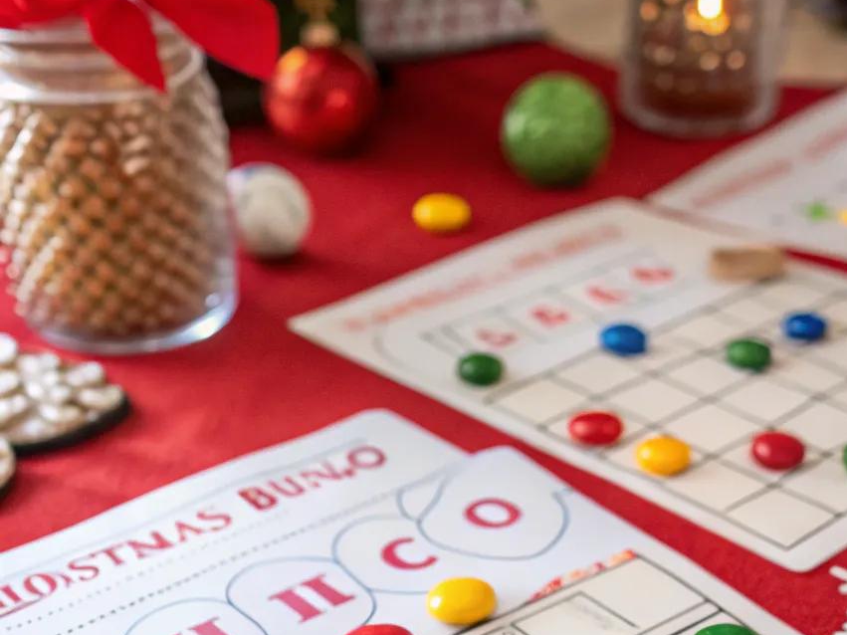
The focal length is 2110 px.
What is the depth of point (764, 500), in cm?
62.7
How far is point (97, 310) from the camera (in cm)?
67.7
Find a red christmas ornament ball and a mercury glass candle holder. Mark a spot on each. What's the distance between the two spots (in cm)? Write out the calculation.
Red christmas ornament ball: pixel (322, 97), depth ≈ 79.5 cm
Mercury glass candle holder: pixel (713, 9), depth ≈ 81.5 cm
Gap in the image plane ≈ 15.4 cm
Depth gap = 81.5 − 79.5 = 2.0 cm
Distance = √(gap in the image plane² + depth gap²) = √(15.4² + 2.0²) = 15.5 cm
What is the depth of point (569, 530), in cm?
61.2
